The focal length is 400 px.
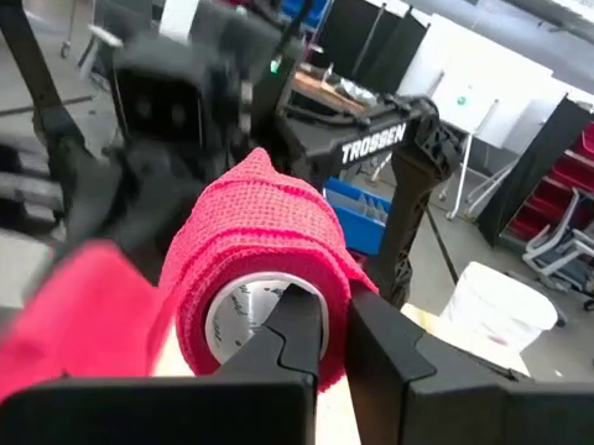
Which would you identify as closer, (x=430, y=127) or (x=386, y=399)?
(x=386, y=399)

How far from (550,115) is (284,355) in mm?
5037

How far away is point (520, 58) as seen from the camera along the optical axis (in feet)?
13.796

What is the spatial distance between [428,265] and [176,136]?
11.115 feet

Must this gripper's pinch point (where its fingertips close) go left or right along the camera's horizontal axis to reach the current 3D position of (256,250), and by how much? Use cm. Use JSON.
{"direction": "left", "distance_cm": 1.9}

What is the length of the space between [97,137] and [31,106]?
561 mm

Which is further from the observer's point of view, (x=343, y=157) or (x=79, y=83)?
(x=79, y=83)

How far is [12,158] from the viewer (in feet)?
0.686

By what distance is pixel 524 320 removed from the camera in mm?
1762

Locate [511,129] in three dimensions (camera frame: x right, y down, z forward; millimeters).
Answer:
(2397, -1043, 4475)

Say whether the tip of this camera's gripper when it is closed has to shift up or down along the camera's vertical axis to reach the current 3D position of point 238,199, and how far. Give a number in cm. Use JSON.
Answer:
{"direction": "up", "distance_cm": 2.5}

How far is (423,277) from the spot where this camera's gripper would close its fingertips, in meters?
3.197

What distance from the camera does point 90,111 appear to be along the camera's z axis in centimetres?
318.4

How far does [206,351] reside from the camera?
9.6cm

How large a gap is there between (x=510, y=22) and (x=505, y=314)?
411.6 centimetres

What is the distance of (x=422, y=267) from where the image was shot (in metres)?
3.273

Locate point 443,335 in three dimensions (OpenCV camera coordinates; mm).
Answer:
(310, 240, 846)

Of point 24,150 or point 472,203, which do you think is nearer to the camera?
point 24,150

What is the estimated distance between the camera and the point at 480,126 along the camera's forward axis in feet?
14.828

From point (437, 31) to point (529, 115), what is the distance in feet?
4.491

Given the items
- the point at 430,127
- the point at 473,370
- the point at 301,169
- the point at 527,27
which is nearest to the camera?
the point at 473,370

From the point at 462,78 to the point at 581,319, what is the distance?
8.768ft

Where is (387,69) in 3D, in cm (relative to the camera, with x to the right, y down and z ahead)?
(90.3, -152.0, 398.8)

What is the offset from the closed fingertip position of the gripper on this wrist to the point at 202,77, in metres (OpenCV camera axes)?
(-0.054, -0.088, 0.080)

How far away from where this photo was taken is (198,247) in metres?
0.096

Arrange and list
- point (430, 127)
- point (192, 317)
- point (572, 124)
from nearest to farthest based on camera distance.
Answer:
point (192, 317) → point (430, 127) → point (572, 124)

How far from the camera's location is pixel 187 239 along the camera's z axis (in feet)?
0.343
